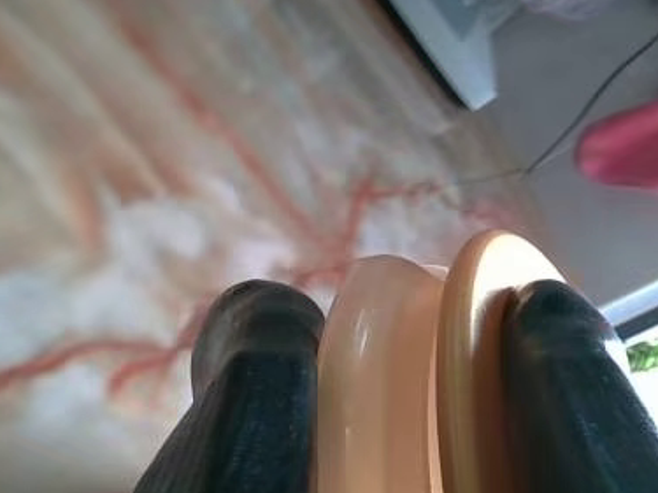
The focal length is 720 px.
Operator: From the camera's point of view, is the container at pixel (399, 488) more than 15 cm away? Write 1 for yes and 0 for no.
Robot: 0
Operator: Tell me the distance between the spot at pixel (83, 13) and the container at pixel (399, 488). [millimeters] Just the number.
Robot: 193
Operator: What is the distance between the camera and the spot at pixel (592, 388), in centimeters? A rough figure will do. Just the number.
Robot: 7
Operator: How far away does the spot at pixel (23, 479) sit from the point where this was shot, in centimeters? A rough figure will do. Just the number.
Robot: 12
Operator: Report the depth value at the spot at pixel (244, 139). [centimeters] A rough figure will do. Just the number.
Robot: 27
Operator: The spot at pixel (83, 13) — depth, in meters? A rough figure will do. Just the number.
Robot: 0.22
